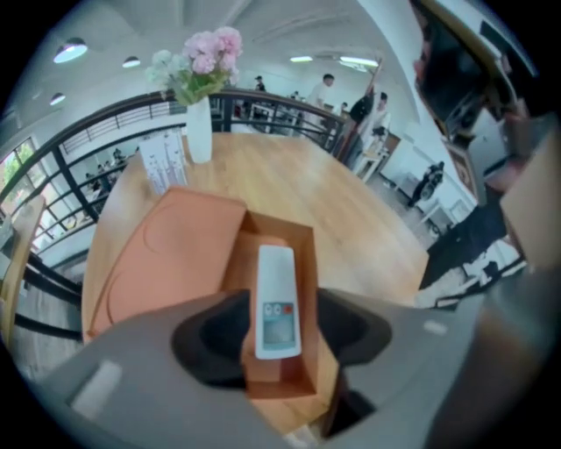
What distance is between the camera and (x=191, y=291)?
0.383 ft

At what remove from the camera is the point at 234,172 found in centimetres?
37.4

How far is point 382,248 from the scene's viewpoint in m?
0.33

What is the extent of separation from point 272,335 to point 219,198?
20.7 cm

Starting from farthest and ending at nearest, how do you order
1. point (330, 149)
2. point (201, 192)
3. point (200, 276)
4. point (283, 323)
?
point (330, 149)
point (201, 192)
point (283, 323)
point (200, 276)

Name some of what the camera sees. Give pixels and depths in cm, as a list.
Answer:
- orange container (308, 262): 20.9 cm

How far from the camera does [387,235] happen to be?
37.9 centimetres

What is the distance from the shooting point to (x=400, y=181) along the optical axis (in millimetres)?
3199

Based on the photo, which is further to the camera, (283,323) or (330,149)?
(330,149)

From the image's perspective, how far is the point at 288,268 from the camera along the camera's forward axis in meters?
0.21

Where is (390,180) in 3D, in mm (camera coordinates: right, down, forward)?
(3463, -1442, 3397)

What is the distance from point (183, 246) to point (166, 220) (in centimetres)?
5.2

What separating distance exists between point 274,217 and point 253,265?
0.293 feet

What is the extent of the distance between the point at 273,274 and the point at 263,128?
3334mm

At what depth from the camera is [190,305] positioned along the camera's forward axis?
5.3 cm

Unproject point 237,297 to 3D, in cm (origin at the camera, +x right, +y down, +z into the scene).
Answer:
(-2.8, 4.5, 7.4)

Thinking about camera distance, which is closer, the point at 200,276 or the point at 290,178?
the point at 200,276

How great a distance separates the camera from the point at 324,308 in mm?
77
